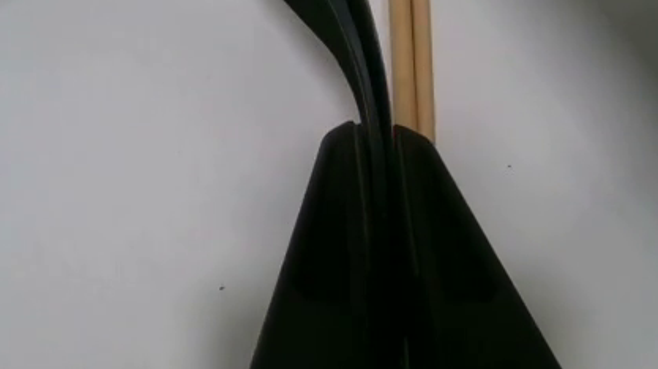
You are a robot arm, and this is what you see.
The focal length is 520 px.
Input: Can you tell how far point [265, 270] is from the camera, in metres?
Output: 0.168 m
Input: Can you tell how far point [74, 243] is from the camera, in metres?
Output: 0.163 m
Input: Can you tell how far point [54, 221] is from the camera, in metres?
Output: 0.163 m
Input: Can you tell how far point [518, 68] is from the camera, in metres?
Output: 0.181 m
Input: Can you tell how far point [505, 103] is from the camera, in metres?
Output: 0.179 m
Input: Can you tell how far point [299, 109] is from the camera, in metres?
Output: 0.173 m
